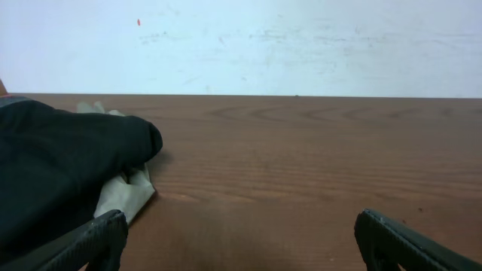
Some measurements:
Looking down the gripper's axis, how far ahead of the tips is the black garment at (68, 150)? [cm] 12.7 centimeters
To get my fingers lined up with the black garment, which way and how far do I move sideways? [cm] left: 16.4 centimeters
